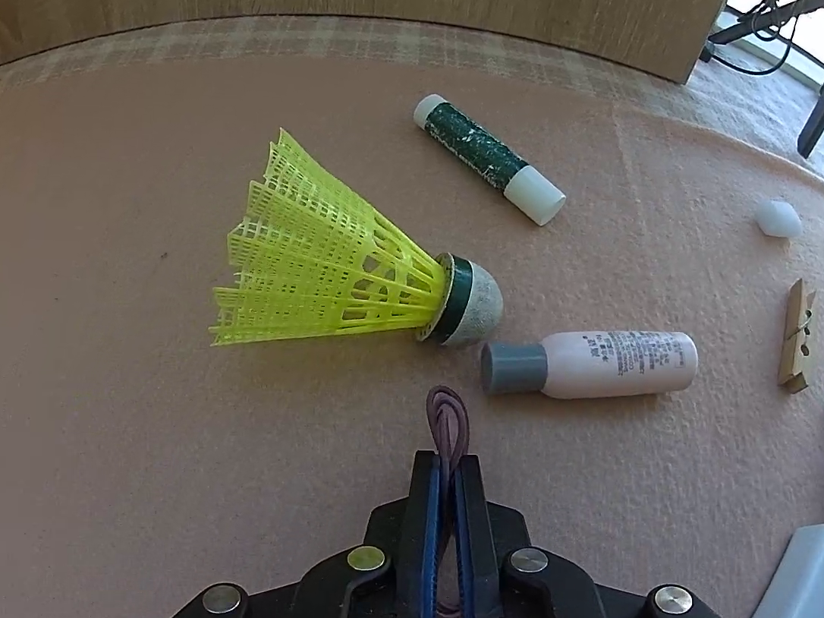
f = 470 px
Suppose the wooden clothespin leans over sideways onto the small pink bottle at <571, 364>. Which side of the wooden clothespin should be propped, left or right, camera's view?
Left
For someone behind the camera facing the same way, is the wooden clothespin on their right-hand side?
Yes
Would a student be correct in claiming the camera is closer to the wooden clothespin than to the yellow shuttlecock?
No
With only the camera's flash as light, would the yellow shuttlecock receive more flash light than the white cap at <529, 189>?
Yes
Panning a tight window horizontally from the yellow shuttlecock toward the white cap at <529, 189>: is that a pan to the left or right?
Right
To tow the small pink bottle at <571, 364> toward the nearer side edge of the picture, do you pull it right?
Yes
